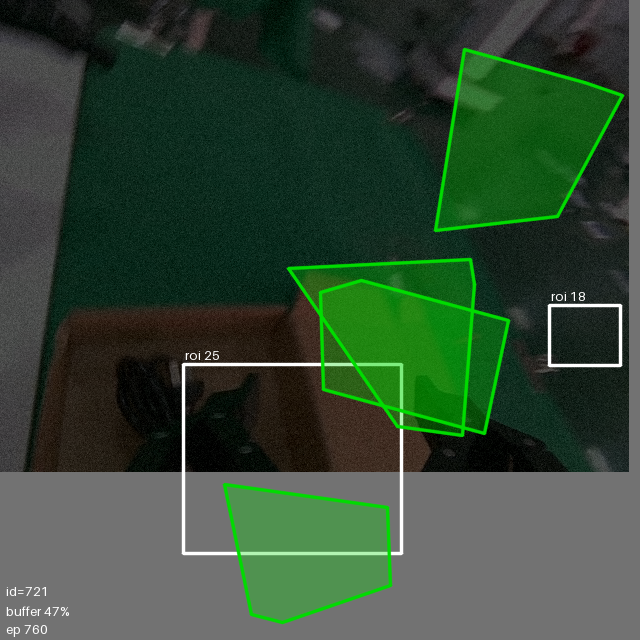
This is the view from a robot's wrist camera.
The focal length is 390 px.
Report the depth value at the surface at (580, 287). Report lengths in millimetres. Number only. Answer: 2408
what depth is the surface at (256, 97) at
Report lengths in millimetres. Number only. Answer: 616
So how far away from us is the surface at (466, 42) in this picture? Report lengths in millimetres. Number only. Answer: 2610
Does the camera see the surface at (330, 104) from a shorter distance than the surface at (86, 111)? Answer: no
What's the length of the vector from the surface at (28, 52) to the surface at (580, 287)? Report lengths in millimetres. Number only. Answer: 2856
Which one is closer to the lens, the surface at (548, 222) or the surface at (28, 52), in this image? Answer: surface at (28, 52)
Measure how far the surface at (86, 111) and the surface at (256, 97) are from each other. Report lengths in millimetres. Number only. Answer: 260
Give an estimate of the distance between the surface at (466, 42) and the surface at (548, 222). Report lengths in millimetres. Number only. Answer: 1390
